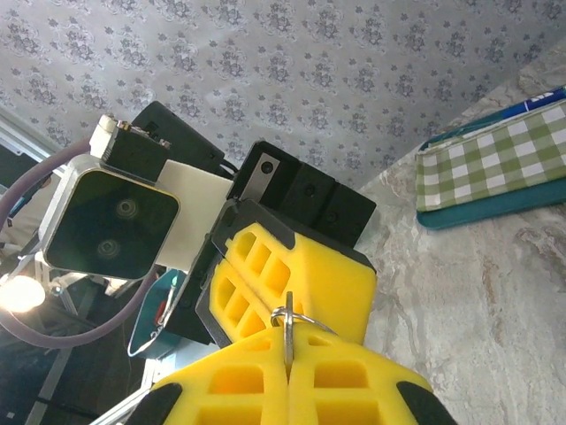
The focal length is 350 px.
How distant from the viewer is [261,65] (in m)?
0.64

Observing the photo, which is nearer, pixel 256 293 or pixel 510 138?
pixel 256 293

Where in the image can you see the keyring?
(305, 319)

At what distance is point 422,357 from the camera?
1.475 feet

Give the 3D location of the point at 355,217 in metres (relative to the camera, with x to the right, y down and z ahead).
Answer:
(0.036, 0.002, 0.175)

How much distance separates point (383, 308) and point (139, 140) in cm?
48.0

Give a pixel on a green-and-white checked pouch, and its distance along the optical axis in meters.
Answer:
[495,159], 0.548 meters

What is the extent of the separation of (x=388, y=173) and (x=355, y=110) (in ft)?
0.48

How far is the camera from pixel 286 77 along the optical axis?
2.161 ft

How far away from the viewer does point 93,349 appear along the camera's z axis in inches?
122.22

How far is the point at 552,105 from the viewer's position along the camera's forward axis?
533mm

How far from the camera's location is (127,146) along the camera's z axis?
13.8 centimetres

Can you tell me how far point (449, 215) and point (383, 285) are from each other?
15.3 centimetres

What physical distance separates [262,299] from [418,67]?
0.70 metres

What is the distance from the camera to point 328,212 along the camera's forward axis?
17.2 centimetres

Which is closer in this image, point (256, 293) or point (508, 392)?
point (256, 293)

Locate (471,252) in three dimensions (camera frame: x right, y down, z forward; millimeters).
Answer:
(268, 57, 490)

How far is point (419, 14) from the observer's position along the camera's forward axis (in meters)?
0.62

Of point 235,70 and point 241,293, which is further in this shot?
point 235,70
